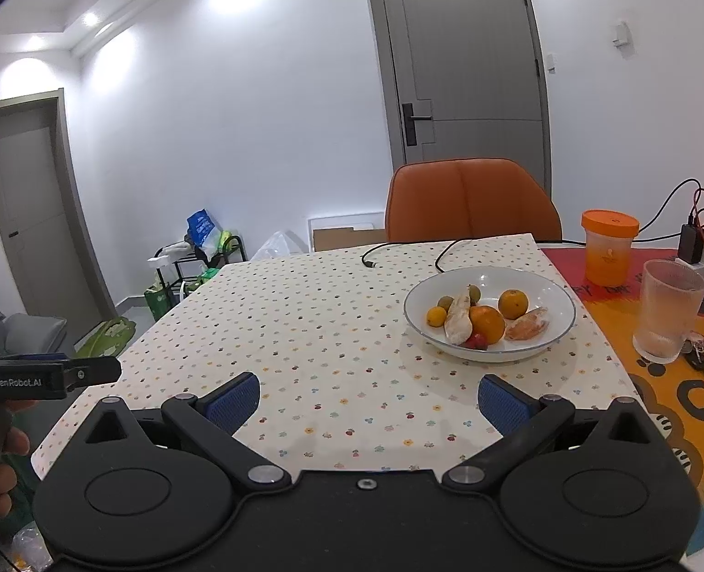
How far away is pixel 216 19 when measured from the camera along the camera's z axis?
4.983 ft

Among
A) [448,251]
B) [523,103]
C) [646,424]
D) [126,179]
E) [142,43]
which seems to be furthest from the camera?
[126,179]

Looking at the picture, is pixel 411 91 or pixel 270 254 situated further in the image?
pixel 270 254

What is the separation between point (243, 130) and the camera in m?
1.831

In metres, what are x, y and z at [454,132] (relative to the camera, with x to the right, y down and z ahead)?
(0.535, -0.815, 1.628)

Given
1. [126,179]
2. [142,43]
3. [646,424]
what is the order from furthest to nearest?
[126,179]
[142,43]
[646,424]

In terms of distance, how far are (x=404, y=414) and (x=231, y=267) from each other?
59.9cm

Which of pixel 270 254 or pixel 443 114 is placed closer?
pixel 443 114

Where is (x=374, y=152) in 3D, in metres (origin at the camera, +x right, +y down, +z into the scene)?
(0.118, -0.727, 1.766)

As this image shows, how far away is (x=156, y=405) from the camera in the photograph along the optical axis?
1.138 feet

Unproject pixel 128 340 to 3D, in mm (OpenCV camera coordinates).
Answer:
(-1613, 376, 2065)

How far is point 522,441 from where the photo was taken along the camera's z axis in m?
0.064

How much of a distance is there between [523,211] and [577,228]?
33.45 inches

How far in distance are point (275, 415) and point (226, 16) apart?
225.7 centimetres

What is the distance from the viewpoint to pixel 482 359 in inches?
12.54

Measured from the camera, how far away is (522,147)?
5.180ft

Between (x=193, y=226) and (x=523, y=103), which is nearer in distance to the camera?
(x=523, y=103)

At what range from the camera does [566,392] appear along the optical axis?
273 mm

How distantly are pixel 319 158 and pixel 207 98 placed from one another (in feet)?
2.796

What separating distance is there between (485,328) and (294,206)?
1785 millimetres

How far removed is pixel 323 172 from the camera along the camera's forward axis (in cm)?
186.5

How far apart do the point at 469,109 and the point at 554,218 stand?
1101 millimetres

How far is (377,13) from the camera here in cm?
140.5
